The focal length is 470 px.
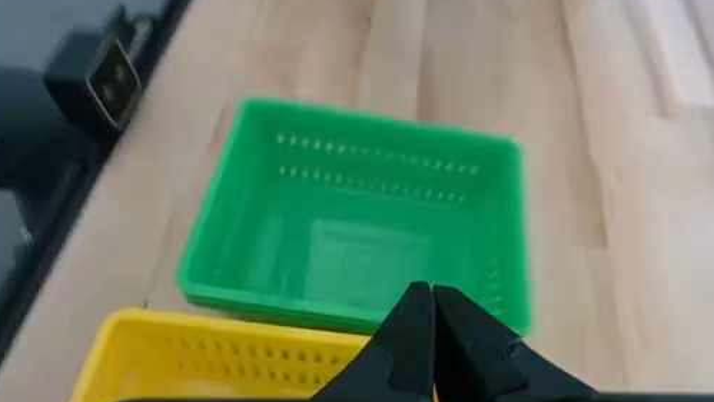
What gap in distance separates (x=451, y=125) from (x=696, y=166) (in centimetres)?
20.2

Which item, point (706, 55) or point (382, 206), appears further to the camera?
point (706, 55)

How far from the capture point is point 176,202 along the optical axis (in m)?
0.294

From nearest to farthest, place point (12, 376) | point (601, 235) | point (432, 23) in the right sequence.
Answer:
point (12, 376)
point (601, 235)
point (432, 23)

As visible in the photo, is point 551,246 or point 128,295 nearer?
point 128,295

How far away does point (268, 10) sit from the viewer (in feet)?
1.330

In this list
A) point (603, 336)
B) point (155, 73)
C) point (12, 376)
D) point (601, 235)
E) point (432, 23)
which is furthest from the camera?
point (432, 23)

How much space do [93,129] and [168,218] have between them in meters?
0.078

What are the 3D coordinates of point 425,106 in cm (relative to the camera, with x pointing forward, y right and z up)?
(36.0, 5.4, 7.3)

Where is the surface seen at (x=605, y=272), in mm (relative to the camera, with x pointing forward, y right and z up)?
(292, 165, -47)

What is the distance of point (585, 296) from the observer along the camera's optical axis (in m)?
0.281

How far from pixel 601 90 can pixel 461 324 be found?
38.3 cm

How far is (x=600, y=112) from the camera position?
0.375 metres

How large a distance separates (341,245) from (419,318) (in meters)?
0.205

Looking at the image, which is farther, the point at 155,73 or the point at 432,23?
the point at 432,23

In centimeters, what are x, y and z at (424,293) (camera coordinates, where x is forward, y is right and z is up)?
(9.5, 1.4, -1.9)

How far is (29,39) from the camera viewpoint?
362 millimetres

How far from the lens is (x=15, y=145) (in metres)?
0.309

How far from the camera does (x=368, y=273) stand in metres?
0.278

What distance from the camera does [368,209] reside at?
302 millimetres

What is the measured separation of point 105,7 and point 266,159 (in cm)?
21.7

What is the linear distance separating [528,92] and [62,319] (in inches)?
14.11

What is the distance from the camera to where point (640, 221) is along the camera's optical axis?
317 mm
